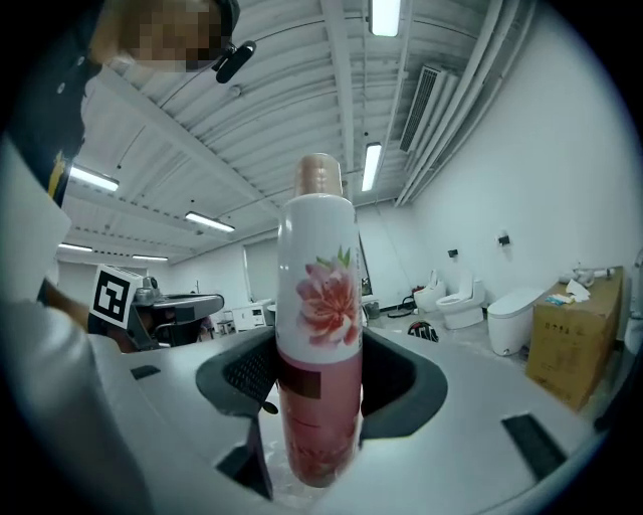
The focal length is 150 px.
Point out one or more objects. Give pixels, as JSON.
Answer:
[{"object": "bottle", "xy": [319, 332]}]

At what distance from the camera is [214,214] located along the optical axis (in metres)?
2.752

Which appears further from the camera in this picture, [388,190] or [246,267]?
[246,267]

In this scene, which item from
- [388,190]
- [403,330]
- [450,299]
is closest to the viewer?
[450,299]

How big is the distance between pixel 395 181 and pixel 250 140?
2.912 m

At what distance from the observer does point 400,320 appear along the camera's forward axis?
8.287 feet

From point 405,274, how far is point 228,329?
4.802 m

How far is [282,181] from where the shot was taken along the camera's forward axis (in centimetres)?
238.8

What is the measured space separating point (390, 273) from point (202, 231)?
424.3cm

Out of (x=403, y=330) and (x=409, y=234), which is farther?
(x=409, y=234)

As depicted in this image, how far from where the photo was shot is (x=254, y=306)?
3.426m

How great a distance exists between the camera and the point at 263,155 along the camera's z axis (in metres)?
1.745

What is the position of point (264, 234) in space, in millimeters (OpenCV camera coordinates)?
(-1593, -542, 4081)

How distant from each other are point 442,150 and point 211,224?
4164mm

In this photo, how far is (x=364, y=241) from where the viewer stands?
363.1cm

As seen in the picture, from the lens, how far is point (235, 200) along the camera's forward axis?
2539mm

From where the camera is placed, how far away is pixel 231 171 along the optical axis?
1777 millimetres

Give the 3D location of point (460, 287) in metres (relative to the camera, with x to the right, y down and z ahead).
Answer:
(2.089, 0.495, 1.788)
